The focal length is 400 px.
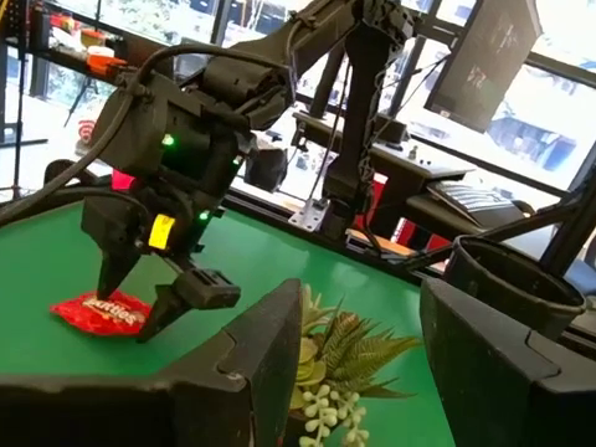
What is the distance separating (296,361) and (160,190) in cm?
26.6

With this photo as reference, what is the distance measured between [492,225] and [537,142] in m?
2.671

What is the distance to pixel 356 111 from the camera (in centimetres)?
58.7

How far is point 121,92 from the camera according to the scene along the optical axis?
307 mm

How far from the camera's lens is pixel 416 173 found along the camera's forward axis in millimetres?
1016

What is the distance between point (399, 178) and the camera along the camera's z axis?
1.035 meters

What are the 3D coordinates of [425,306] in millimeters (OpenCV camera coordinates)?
(31, 20, 96)

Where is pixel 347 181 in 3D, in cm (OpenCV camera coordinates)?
(8.2, -6.9, 66.5)

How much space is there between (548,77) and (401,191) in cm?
275.7

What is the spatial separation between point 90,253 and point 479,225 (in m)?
0.829

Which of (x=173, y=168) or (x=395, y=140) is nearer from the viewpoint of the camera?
(x=173, y=168)

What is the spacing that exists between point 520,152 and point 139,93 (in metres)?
3.505

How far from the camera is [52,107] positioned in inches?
136.81

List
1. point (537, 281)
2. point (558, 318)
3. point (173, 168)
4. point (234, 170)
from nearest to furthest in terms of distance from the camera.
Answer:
point (173, 168)
point (234, 170)
point (558, 318)
point (537, 281)

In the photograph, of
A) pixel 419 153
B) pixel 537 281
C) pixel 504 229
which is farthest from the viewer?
pixel 419 153

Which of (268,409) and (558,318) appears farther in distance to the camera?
(558,318)

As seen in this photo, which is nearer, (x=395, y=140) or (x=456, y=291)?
(x=456, y=291)

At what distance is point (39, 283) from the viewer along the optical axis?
412 millimetres

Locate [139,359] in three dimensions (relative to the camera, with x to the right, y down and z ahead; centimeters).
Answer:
(-14.3, 12.3, 36.5)

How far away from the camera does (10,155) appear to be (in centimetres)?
255.7

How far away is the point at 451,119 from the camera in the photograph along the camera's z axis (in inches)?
40.72

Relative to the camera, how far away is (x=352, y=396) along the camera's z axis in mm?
301
